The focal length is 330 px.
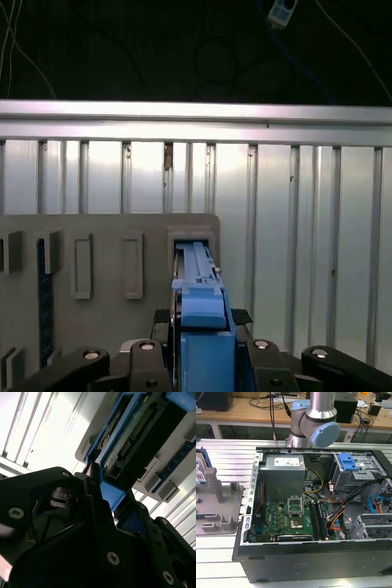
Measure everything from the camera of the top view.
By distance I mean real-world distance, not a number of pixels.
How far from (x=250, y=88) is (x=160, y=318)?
1.103 metres

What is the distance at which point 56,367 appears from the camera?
9.8 centimetres

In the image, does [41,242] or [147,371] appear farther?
[41,242]

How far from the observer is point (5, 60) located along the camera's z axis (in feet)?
3.606

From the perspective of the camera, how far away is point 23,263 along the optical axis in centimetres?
29.0

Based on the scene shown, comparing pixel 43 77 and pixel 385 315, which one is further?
pixel 43 77

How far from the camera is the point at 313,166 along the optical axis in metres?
0.315

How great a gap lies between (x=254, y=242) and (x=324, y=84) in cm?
102.8

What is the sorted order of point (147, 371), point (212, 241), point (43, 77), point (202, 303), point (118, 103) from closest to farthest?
point (147, 371) → point (202, 303) → point (212, 241) → point (118, 103) → point (43, 77)

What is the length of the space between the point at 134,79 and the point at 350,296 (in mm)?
1013

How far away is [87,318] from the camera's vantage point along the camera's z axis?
294 mm

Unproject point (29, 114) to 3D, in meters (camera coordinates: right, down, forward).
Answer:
(-0.157, -0.077, 0.297)

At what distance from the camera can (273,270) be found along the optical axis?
1.029 feet

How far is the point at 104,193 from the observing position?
11.92 inches

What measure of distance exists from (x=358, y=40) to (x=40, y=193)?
1242mm

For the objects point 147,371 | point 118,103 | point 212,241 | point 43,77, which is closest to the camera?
point 147,371

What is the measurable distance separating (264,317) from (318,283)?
0.061 m

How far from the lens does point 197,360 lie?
0.124 m

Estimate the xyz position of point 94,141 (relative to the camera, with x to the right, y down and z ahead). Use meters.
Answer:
(-0.096, -0.051, 0.302)

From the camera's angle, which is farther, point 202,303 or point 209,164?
point 209,164

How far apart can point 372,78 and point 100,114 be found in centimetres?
117.0

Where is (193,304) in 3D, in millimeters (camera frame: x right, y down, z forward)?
(-1, 45, 133)

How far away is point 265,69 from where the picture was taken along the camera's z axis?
114.5 centimetres
